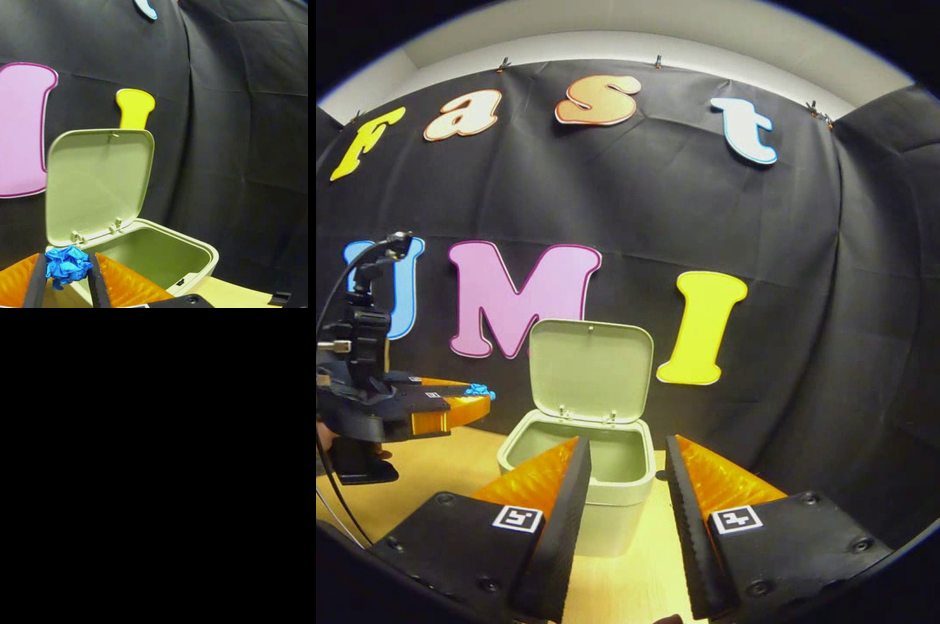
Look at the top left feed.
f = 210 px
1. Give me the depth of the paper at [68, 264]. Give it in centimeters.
Approximately 11.2 centimeters.
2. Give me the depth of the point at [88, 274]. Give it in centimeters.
Close to 11.3 centimeters.
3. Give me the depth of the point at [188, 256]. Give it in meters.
That's 0.289 meters.
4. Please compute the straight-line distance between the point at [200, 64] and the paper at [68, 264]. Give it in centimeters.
It comes to 91.0 centimeters.
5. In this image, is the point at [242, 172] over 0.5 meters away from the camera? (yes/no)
yes
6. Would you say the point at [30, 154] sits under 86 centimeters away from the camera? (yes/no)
yes
